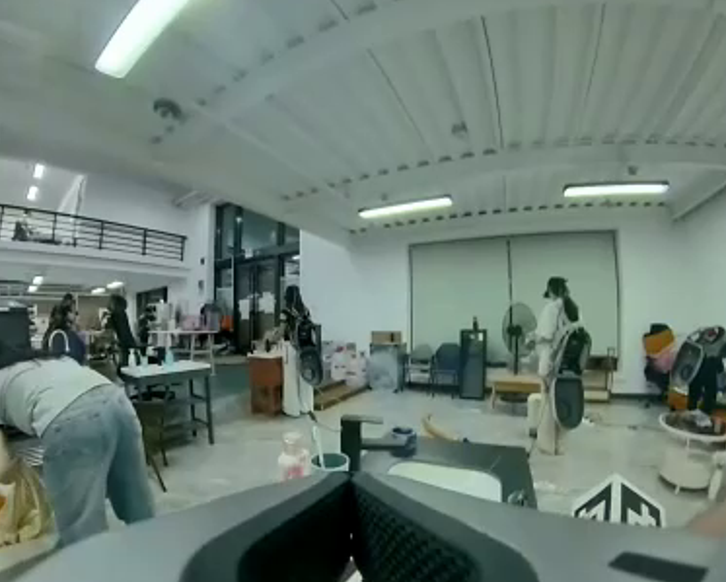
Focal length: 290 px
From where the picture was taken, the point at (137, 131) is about 2.16 m away.
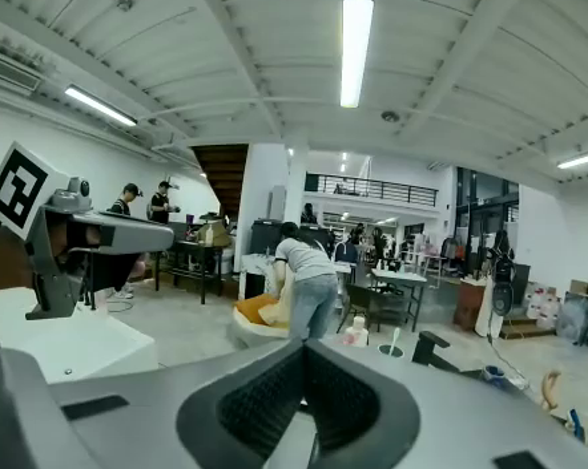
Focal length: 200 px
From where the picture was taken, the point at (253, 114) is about 2.83 m away.
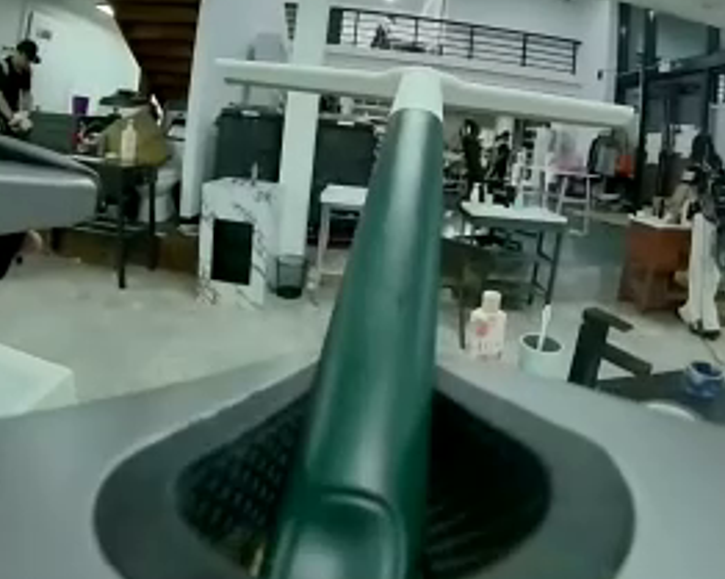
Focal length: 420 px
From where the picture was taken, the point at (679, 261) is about 3.09 m away.
